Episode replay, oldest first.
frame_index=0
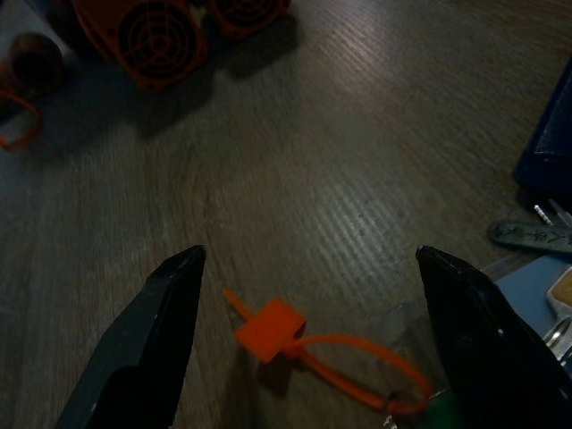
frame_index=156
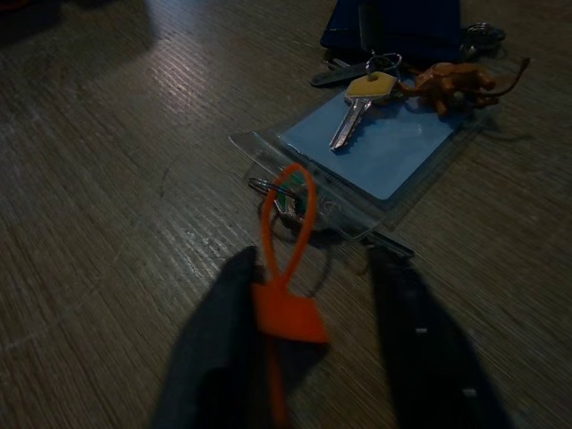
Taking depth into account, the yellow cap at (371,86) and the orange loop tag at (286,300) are 10.4 cm apart.
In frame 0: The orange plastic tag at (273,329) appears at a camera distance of 12.5 cm.
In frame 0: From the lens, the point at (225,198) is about 17.5 cm away.
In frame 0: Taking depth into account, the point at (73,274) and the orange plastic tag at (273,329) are 11.9 cm apart.
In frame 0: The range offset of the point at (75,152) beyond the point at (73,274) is 7.3 cm.
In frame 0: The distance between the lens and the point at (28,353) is 16.2 cm.
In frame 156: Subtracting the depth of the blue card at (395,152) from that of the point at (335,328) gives -3.7 cm.
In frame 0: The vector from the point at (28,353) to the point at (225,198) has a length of 11.4 cm.
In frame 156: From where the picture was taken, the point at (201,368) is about 6.7 cm away.
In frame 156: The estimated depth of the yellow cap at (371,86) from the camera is 15.6 cm.
